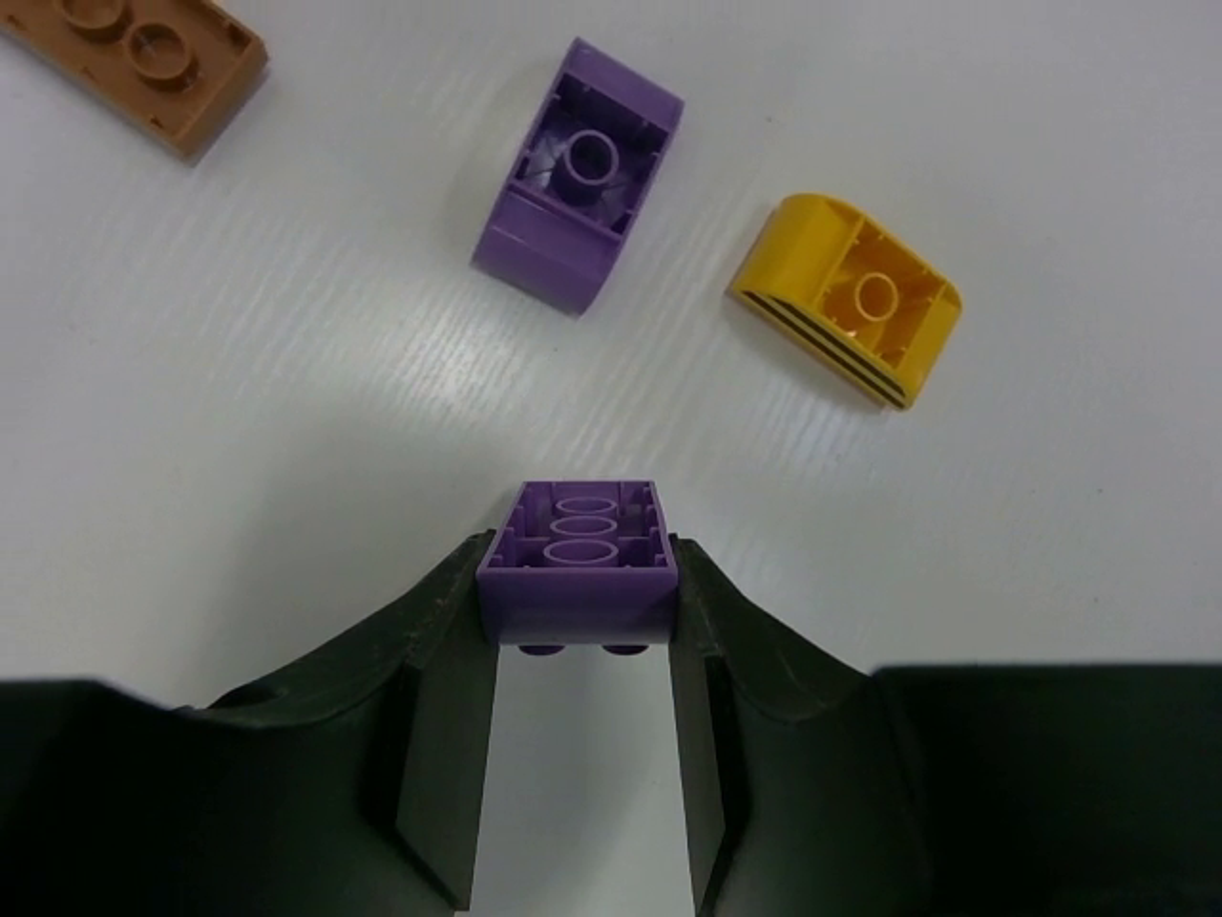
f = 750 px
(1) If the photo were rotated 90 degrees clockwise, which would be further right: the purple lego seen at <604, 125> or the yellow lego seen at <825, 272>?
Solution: the purple lego
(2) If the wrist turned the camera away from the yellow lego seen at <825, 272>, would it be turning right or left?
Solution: left
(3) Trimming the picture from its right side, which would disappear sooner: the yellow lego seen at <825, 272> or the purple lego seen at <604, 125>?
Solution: the yellow lego
